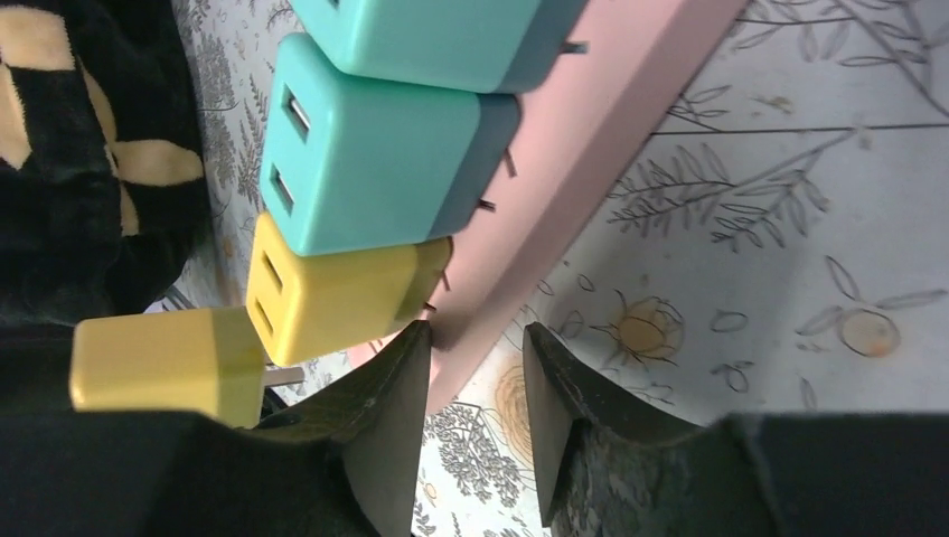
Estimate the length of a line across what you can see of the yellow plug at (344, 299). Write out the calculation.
Physical size ≈ 4.8 cm
Edge pixels: (247, 285), (421, 310)
Size in pixels = √((421 - 247)² + (310 - 285)²) = 176 px
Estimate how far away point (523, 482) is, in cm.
17.7
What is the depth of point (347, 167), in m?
0.087
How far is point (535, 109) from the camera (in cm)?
10.4
